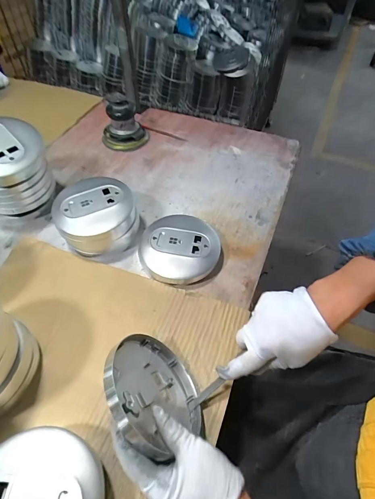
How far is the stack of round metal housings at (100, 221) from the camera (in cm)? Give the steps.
Edges: (52, 216), (139, 217)
True size ≈ 15.6 cm
Apparent size = √((139 − 52)² + (217 − 216)²) = 87 px
Focal length ≈ 300 px
Depth = focal length × true size / apparent size = 300 × 15.6 / 87 = 53.8 cm
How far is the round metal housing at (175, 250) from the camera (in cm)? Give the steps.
Edges: (138, 250), (221, 250)
True size ≈ 14.4 cm
Apparent size = 221 − 138 = 83 px
Depth = focal length × true size / apparent size = 300 × 14.4 / 83 = 52.0 cm
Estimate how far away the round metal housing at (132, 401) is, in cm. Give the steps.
Edges: (125, 337), (202, 436)
True size ≈ 14.8 cm
Apparent size = √((202 − 125)² + (436 − 337)²) = 125 px
Depth = focal length × true size / apparent size = 300 × 14.8 / 125 = 35.5 cm
